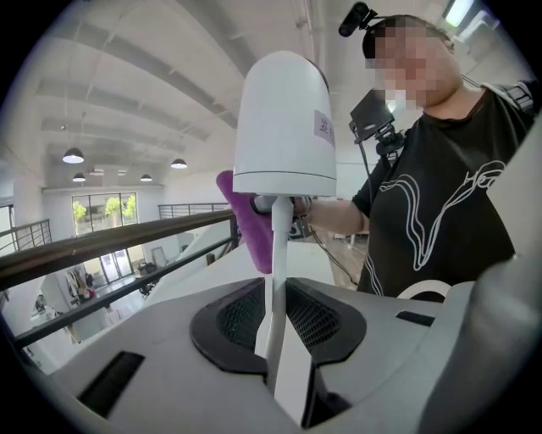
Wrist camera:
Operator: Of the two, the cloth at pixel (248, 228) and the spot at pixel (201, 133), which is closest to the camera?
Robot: The cloth at pixel (248, 228), I think.
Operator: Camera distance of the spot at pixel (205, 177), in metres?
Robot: Looks like 5.097 m.
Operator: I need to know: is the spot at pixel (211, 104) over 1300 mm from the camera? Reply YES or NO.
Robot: YES
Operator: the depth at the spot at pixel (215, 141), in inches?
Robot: 182.4 in from the camera.
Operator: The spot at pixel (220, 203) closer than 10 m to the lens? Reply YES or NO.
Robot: YES
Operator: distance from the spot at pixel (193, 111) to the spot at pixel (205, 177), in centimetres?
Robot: It comes to 274.5 cm.
